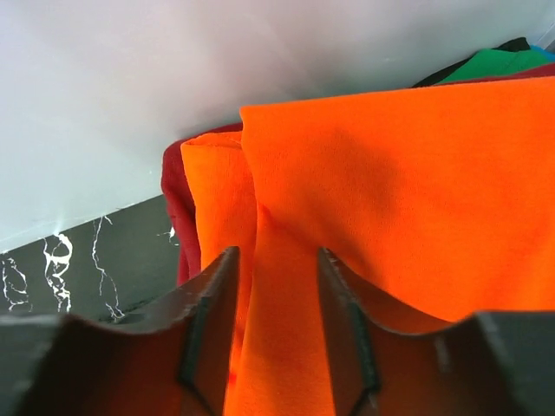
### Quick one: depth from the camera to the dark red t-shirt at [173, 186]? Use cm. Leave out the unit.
18.2

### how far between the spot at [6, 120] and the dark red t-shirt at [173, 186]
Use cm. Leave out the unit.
7.7

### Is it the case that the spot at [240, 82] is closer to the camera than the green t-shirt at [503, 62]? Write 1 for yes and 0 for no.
1

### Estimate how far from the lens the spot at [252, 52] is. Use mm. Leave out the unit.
153

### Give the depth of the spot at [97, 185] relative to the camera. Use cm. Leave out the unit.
23.0

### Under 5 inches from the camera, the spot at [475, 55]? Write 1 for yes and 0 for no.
0

